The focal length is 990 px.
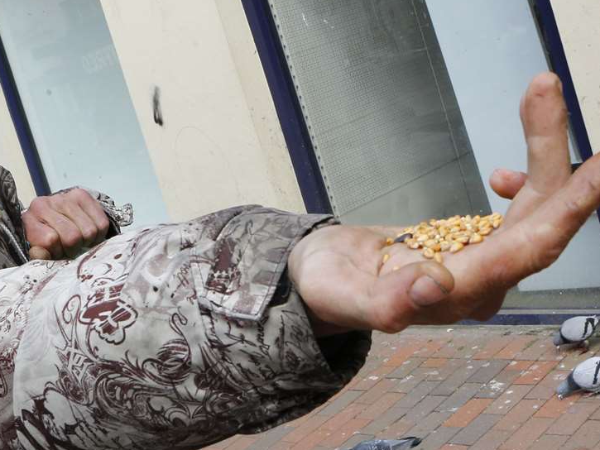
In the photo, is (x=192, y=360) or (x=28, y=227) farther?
(x=28, y=227)

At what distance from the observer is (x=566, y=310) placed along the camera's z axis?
5.59 metres

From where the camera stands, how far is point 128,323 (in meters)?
0.96

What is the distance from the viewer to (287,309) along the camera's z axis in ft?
3.06

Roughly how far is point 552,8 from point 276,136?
205 cm

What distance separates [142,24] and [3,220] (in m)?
5.08

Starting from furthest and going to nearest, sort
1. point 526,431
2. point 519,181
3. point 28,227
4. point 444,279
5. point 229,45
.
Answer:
point 229,45 → point 526,431 → point 28,227 → point 519,181 → point 444,279

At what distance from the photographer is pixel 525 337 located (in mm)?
5628

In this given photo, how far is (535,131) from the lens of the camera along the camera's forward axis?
0.99 m

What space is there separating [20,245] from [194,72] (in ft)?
15.5

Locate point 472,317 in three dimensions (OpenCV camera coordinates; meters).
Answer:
(0.16, 0.09, 0.96)

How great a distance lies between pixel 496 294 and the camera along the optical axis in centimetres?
93

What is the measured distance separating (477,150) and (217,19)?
1.76 metres

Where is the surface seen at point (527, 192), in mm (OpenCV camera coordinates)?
(221, -33, 991)

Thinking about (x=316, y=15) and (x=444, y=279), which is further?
(x=316, y=15)

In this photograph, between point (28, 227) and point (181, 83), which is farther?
point (181, 83)

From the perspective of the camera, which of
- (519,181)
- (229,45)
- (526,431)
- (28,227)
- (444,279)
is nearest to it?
(444,279)

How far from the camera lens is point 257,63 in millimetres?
6261

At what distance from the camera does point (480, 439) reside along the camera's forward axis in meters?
4.59

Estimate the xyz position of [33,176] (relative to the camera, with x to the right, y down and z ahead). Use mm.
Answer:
(-2303, -417, 8444)

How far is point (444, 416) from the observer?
4951mm

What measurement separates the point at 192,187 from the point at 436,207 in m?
1.70

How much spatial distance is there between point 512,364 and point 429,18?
6.61 feet
